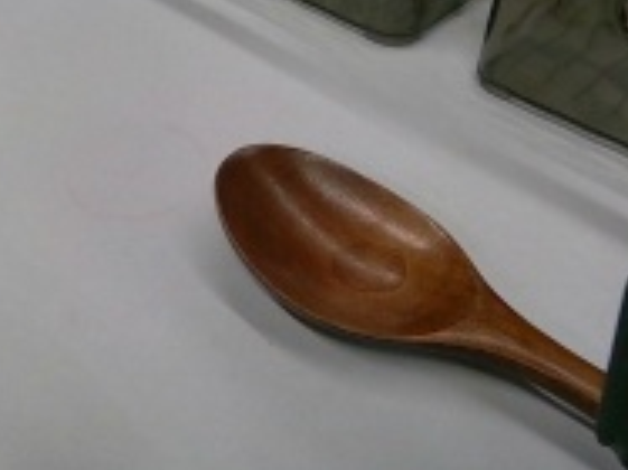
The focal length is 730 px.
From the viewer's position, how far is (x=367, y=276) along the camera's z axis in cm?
16.4

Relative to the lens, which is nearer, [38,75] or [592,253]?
[592,253]

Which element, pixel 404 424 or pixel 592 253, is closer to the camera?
pixel 404 424

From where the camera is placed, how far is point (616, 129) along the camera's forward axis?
0.211 metres

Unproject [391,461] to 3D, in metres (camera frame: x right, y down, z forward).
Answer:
(0.014, 0.044, 0.146)

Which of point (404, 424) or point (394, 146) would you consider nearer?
point (404, 424)

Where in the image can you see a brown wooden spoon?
[377,270]

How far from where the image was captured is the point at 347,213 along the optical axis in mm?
169

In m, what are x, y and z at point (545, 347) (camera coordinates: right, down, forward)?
(0.044, 0.022, 0.154)

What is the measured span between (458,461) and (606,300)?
5.5cm

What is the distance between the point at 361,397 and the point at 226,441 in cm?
2.9

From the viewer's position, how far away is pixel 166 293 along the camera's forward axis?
0.170m

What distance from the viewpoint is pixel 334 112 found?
0.217 m

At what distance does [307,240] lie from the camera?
16.7cm

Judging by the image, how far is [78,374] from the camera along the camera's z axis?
0.154 m

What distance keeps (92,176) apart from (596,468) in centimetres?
13.6

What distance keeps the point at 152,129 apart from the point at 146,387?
3.38 inches

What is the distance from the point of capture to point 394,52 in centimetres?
23.7
